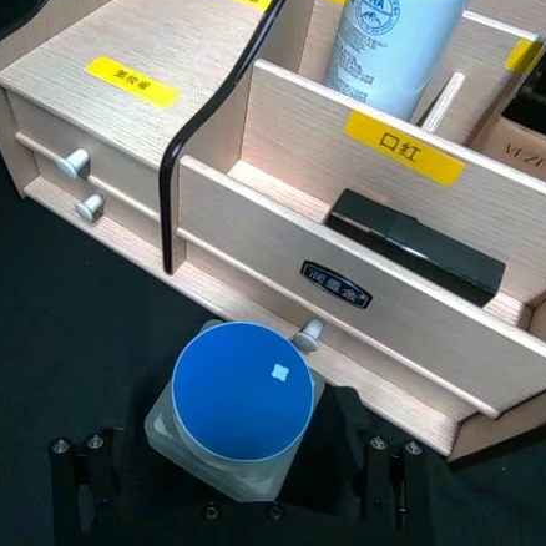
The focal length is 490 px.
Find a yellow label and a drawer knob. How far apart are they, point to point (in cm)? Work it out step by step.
Yellow label: pixel (378, 135), depth ~ 20.4 cm
Drawer knob: pixel (72, 166), depth ~ 23.4 cm
Offset across the image ~ 13.6 cm
Depth offset = 23.4 - 20.4 = 3.0 cm
Distance = sqrt(offset across the image**2 + depth offset**2) = sqrt(13.6**2 + 3.0**2) = 13.9 cm
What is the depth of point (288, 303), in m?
0.233
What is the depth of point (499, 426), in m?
0.188
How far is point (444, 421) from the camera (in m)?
0.227
